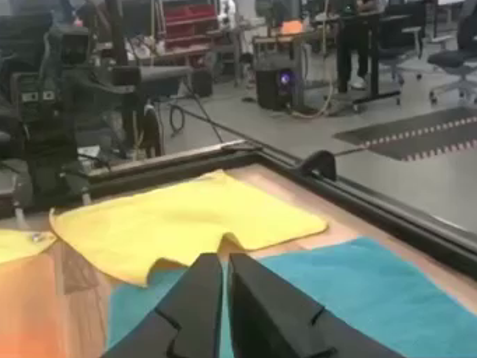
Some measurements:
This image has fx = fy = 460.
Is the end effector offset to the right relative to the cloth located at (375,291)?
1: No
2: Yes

1

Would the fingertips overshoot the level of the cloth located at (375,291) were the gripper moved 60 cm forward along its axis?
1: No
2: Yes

2

